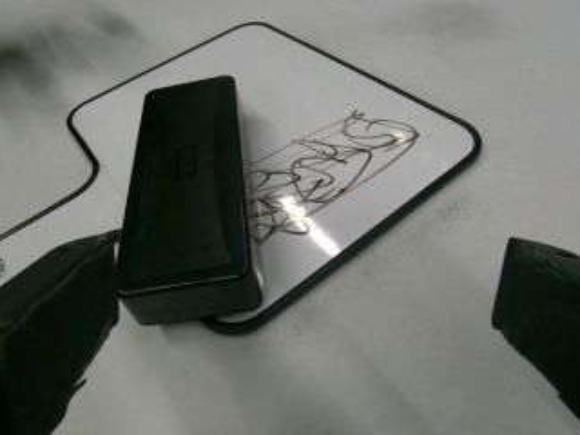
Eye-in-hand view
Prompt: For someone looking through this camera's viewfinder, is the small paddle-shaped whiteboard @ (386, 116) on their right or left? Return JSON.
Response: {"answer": "right"}

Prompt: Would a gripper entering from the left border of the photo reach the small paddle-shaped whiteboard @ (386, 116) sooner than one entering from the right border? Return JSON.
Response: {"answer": "no"}

